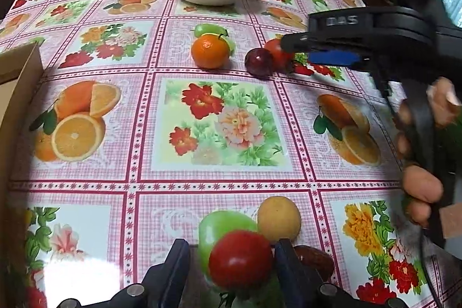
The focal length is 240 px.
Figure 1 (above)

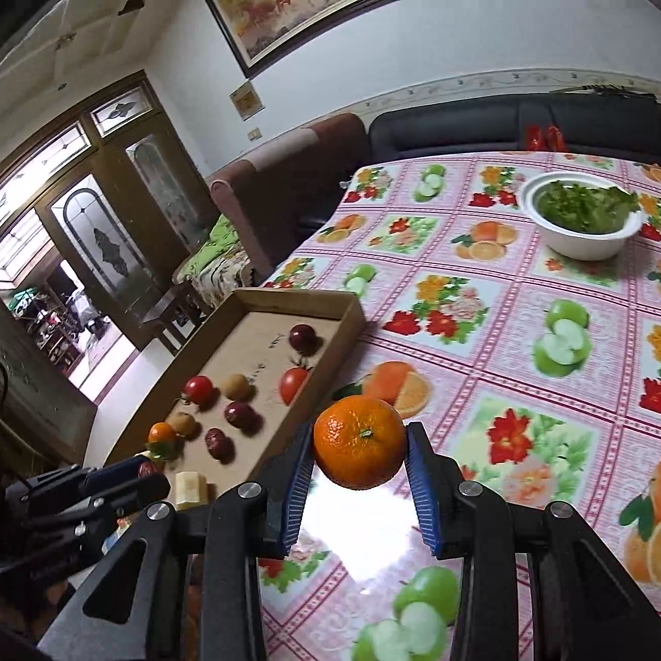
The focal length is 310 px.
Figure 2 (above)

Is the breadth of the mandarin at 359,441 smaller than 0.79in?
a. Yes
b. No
b
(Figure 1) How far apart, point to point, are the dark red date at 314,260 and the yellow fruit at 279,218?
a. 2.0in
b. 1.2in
b
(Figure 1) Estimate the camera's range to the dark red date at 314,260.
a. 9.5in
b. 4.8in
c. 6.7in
b
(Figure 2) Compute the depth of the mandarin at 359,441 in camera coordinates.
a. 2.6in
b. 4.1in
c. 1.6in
b
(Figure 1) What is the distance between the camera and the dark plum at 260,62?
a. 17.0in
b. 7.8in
b
